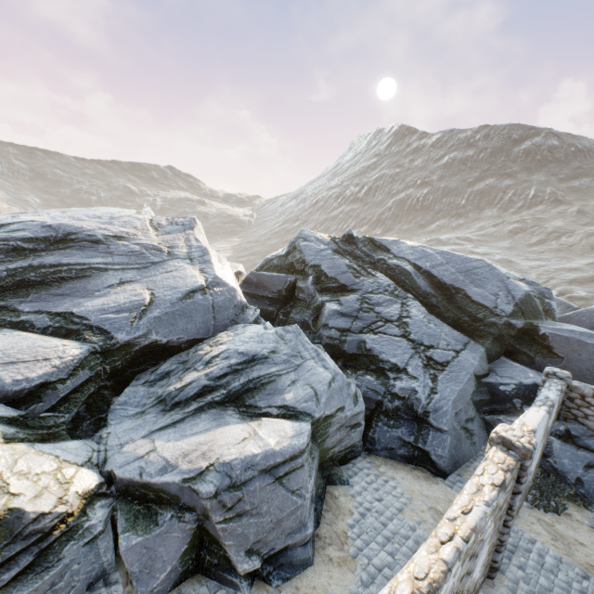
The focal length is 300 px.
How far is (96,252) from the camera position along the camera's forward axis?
12.0 metres

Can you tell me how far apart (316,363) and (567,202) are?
3117 inches

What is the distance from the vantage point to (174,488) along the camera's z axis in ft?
19.0

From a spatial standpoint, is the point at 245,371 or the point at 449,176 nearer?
the point at 245,371

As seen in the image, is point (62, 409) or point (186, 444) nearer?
point (186, 444)

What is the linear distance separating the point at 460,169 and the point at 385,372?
86880 mm

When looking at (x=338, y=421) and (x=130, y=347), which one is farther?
(x=130, y=347)

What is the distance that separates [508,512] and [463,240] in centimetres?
5628

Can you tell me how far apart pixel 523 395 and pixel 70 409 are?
1508cm

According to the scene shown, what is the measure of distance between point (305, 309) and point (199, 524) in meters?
9.76

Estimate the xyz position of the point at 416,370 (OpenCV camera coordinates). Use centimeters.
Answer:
(415, 257, 1034)

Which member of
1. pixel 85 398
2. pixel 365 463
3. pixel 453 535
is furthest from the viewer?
pixel 365 463

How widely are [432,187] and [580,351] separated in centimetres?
7733

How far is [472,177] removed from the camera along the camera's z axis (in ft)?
247

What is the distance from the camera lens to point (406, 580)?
11.5ft

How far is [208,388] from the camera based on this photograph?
27.3 ft

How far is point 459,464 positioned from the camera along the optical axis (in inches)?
384

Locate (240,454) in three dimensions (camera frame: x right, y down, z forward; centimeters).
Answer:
(-120, 336, 634)

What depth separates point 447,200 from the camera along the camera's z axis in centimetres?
7381

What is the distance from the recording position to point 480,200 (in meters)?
70.3

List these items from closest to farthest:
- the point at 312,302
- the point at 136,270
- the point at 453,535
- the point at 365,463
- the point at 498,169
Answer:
the point at 453,535 < the point at 365,463 < the point at 136,270 < the point at 312,302 < the point at 498,169

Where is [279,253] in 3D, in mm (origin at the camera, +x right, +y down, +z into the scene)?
(-1091, -2743, 18875)

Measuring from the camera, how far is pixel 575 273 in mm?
35906
